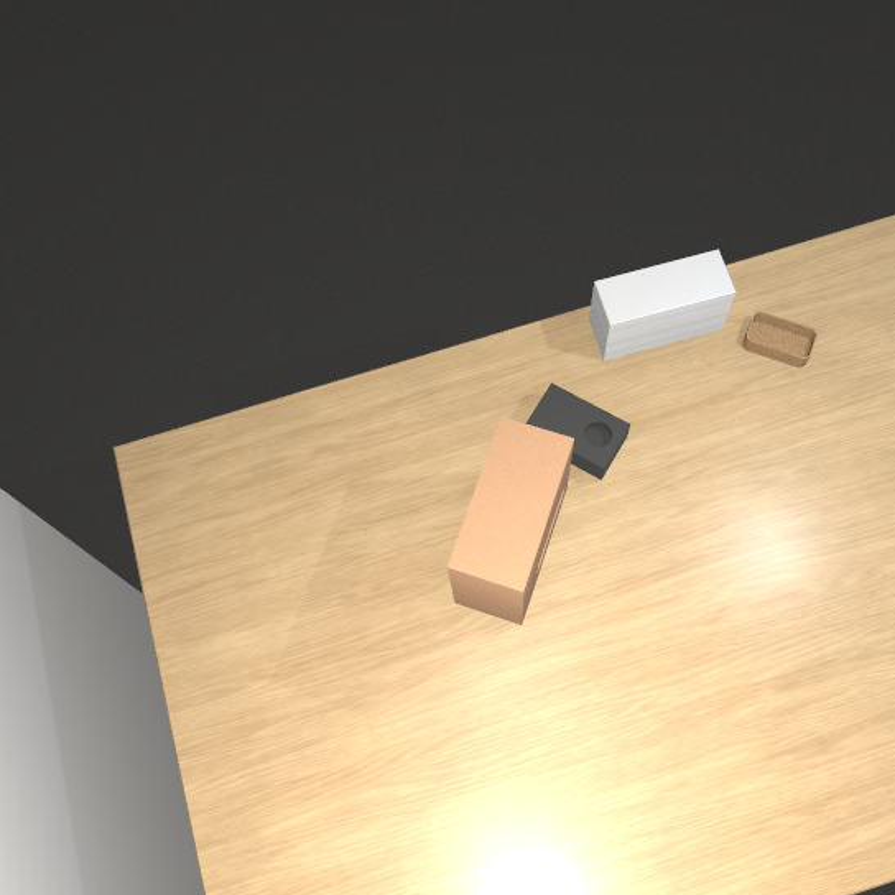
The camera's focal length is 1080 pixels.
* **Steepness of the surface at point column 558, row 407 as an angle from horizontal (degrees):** 0
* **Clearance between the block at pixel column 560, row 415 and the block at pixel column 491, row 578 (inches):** 1.0
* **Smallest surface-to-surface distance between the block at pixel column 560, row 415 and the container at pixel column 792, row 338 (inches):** 6.4
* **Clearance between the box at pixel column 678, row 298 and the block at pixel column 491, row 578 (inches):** 5.9
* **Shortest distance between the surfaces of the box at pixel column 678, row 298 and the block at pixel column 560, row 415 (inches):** 2.5
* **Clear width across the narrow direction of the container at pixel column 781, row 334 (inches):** 1.4
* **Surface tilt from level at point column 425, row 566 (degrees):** 0
